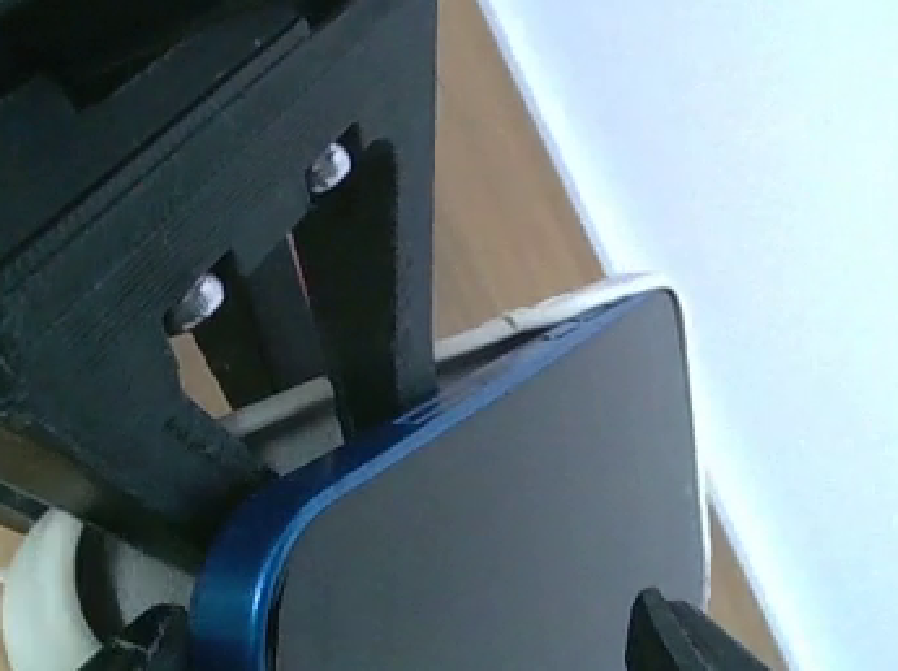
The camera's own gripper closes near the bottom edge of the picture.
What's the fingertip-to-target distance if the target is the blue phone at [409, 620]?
1 cm.
